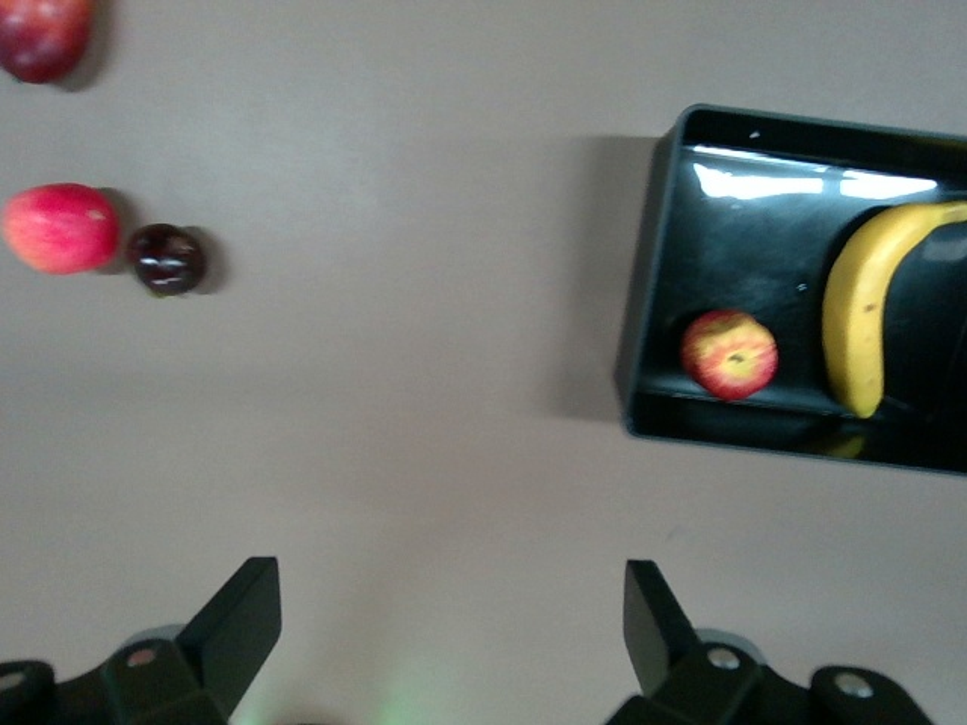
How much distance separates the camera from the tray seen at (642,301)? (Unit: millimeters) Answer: Its depth is about 427 millimeters.
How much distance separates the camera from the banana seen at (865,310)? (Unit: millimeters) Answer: Its depth is about 473 millimeters.
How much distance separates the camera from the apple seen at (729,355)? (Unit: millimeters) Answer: Its depth is about 462 millimeters.
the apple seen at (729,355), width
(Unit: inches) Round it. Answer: That'd be about 3 inches.
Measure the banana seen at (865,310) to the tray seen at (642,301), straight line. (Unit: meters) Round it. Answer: That's roughly 0.20 meters.
